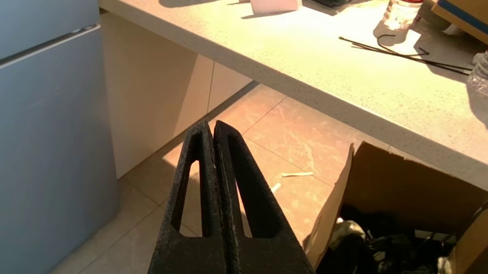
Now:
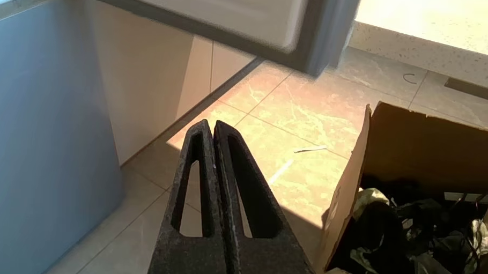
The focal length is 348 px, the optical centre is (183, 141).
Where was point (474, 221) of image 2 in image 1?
[440, 258]
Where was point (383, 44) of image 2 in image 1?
[357, 119]
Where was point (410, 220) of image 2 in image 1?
[382, 253]
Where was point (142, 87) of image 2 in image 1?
[144, 109]
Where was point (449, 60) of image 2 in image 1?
[410, 141]
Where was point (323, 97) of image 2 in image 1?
[314, 124]
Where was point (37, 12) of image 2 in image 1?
[54, 49]
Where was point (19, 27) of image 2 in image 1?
[37, 63]
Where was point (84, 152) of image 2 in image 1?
[85, 170]
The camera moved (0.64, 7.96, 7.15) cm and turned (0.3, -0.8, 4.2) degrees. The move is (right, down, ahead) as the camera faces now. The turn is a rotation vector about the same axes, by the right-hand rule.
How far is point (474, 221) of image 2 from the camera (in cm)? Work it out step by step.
In image 1: (440, 258)
Lens distortion: too large to triangulate
Depth by eye ≈ 97.8 cm
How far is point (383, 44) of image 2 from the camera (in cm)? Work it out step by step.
In image 1: (357, 119)
Lens distortion: small
Without the rotation = (357, 119) rotated by (-0.3, 0.8, -4.2) degrees = (361, 108)
Disparity in y = 108 − 44 = 64 px
Pixels from centre = 108 − 141 = -33 px
Depth = (focal length × move down − pixels from centre × move ahead) / disparity = (348 × 7.96 − (-33) × 7.15) / 64 = (2770.08 − (-235.95)) / 64 = 3006.03 / 64 = 47.0 cm
